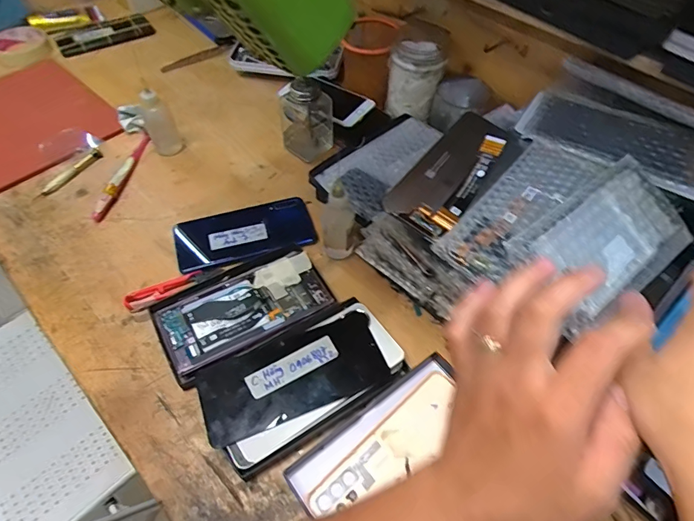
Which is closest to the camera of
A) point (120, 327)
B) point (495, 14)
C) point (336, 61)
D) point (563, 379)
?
point (563, 379)

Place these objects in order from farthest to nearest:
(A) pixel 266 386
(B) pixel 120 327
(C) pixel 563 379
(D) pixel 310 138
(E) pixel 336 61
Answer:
(E) pixel 336 61
(D) pixel 310 138
(B) pixel 120 327
(A) pixel 266 386
(C) pixel 563 379

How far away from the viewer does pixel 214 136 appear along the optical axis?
2.014 feet

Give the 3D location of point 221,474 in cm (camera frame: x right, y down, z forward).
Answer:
(-10.4, 17.7, 36.1)

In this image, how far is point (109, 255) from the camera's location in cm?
48.3

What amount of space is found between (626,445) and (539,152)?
0.248 meters

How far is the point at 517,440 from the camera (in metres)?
0.229

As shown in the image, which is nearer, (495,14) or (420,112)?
(495,14)

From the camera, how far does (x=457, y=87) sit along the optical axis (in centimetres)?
55.2

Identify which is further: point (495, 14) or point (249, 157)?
point (249, 157)

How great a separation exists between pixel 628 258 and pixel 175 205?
1.543 feet

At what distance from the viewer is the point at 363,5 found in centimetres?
62.5

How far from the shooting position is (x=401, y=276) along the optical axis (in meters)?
0.446

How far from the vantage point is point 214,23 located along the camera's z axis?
82.4cm

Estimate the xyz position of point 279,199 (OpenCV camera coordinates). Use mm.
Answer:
(-84, -76, 544)

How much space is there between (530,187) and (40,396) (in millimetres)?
737

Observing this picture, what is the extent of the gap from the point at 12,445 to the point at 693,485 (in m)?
0.787

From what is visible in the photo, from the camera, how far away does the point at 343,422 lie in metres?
0.381

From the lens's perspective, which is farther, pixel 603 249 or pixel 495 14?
pixel 495 14

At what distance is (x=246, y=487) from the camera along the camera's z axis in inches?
13.97

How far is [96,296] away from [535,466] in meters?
0.425

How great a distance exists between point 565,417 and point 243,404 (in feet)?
0.841

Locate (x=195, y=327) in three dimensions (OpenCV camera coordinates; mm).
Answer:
(-145, 64, 417)
